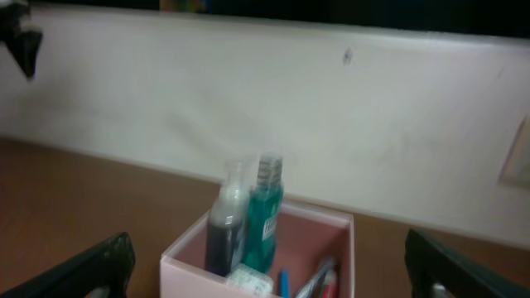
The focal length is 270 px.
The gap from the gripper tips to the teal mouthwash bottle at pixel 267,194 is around 0.253m.
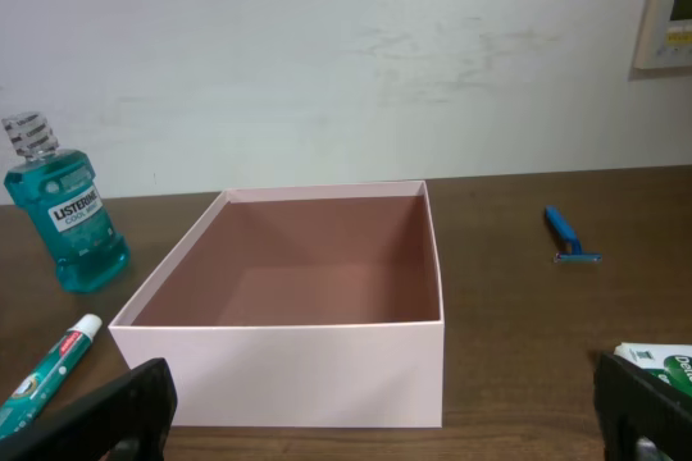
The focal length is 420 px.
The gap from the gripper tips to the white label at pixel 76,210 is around 0.425m.
